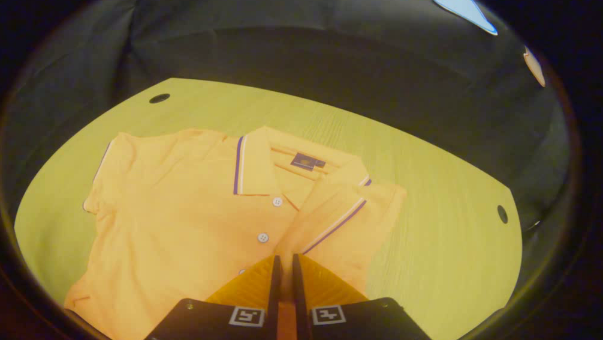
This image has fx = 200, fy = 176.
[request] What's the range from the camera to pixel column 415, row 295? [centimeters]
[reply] 13 centimeters
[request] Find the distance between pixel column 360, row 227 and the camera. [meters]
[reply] 0.17 meters
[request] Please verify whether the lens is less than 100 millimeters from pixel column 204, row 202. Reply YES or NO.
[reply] NO
